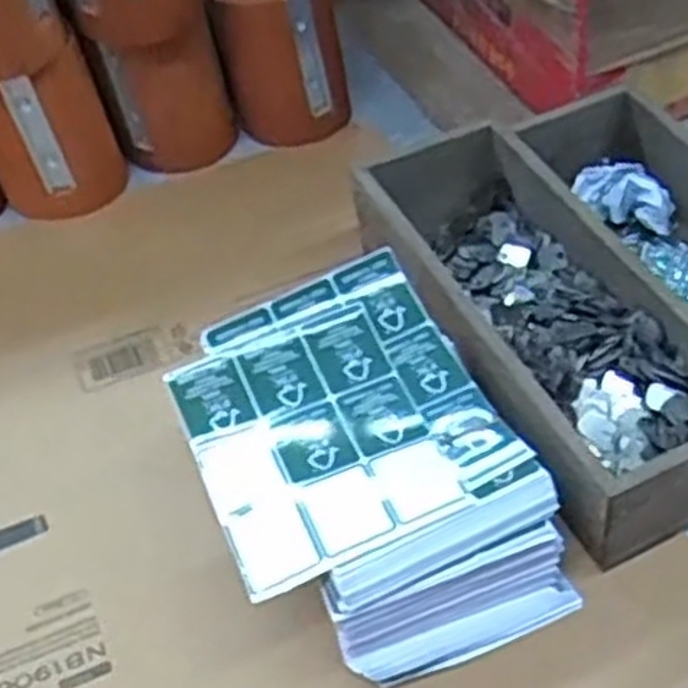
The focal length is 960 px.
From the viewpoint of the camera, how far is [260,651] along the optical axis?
17.34 inches

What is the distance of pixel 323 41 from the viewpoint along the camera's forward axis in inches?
27.18

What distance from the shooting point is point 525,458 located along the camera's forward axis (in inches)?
16.72

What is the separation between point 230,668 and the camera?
0.438 metres

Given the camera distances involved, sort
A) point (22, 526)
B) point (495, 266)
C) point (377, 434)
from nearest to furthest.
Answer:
1. point (377, 434)
2. point (22, 526)
3. point (495, 266)

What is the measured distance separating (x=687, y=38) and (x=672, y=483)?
1.258 feet

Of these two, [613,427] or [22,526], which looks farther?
[22,526]

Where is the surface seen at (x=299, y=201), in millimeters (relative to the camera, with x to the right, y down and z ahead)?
(-25, -88, 659)

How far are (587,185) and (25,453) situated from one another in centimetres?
37.0

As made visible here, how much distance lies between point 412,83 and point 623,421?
0.399 meters

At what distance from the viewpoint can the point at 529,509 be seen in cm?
41.0

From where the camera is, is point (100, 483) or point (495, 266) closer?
point (100, 483)

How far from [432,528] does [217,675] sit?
124 mm

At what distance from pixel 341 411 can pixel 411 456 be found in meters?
0.044

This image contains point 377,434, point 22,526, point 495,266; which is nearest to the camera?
point 377,434

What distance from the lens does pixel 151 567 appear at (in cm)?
48.7

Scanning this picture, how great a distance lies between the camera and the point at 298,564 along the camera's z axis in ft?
1.325

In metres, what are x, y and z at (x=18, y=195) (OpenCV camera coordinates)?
(-0.205, -0.089, 0.696)

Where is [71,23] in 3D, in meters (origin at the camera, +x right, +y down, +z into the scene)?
(-0.156, -0.184, 0.654)

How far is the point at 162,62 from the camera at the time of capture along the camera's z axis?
0.662 metres

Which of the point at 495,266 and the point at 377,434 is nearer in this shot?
the point at 377,434

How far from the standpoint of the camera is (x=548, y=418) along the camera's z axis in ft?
1.440

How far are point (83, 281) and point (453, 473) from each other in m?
0.344
